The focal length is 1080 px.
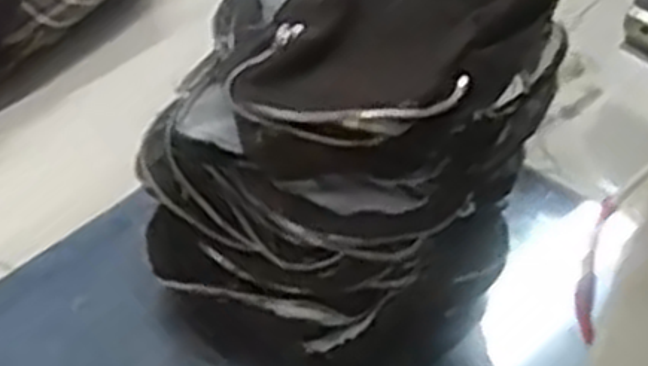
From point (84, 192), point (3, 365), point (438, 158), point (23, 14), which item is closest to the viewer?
point (438, 158)

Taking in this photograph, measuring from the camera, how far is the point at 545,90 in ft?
1.595

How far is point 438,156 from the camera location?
0.461m

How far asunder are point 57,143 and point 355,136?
280 millimetres

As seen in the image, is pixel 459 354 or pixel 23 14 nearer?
pixel 459 354

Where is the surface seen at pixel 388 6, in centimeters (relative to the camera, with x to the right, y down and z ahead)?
(3.0, -8.1, 49.9)

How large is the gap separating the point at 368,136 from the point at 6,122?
1.037 feet

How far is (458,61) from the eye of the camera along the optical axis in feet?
1.497

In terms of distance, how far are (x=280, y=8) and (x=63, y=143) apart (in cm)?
20.5

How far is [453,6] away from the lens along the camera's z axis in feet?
1.545

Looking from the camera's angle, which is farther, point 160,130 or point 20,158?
point 20,158

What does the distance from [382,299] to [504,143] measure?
0.094 m

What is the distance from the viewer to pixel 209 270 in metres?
0.513

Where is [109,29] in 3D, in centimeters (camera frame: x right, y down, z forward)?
(-14.4, -10.4, 72.7)

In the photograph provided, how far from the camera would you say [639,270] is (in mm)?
258

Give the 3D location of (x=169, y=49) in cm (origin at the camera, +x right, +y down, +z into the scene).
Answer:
(-10.4, -8.9, 72.4)

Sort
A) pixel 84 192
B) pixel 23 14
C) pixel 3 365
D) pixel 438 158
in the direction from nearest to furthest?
pixel 438 158
pixel 3 365
pixel 84 192
pixel 23 14

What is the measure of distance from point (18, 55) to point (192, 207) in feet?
0.779

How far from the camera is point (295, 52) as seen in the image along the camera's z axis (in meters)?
0.485

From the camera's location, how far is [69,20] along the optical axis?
726 millimetres

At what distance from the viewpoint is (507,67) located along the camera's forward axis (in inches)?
18.28

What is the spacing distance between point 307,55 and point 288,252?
89 mm

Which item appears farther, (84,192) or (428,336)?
(84,192)
